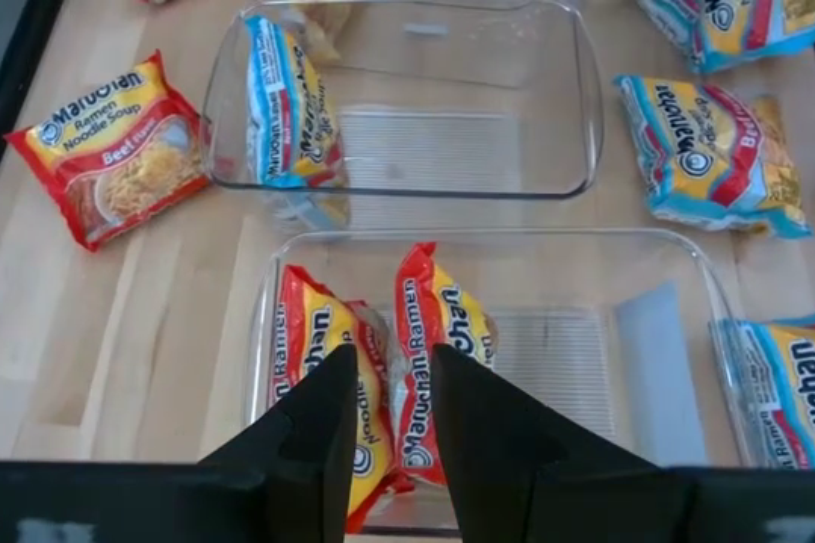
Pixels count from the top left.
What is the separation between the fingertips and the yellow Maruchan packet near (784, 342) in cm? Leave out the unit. 31.4
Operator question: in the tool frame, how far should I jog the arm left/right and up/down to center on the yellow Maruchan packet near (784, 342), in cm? 25.4 to the right, 8.2 down
